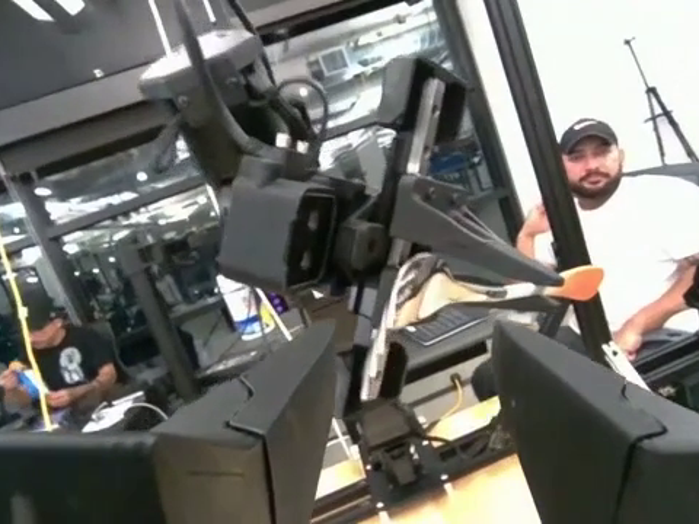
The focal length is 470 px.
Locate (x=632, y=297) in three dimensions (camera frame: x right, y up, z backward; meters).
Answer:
(0.822, -0.104, -1.335)

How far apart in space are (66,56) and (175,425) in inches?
143.52

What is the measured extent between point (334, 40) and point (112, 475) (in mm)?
3860

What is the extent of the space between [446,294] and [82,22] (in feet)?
7.992

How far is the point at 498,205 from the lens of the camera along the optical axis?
3.835 m

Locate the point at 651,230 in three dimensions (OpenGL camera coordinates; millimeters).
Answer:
(876, 91, -1333)

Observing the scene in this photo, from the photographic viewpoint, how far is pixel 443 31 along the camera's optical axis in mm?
3483

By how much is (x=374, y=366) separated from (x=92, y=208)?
3.574 m

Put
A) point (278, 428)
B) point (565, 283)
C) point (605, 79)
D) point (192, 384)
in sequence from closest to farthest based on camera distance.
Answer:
point (278, 428) < point (565, 283) < point (192, 384) < point (605, 79)

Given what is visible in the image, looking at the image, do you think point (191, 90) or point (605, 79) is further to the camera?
point (605, 79)

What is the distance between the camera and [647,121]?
3.482m

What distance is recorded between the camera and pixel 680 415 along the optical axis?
0.204 feet

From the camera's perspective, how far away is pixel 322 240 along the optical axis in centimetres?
22.7

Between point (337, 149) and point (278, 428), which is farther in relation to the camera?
point (337, 149)

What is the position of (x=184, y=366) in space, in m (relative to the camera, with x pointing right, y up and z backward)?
(-0.390, -0.247, -1.122)

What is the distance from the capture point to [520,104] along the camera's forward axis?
68.6cm

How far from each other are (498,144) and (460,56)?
0.731 meters

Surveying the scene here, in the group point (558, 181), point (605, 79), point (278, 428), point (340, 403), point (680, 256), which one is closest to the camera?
point (278, 428)

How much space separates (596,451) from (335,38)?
3.840 meters

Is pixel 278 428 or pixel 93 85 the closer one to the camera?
pixel 278 428

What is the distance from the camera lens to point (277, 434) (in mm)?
62

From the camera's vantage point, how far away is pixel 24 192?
3.147 meters

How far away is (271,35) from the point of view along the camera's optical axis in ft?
10.482
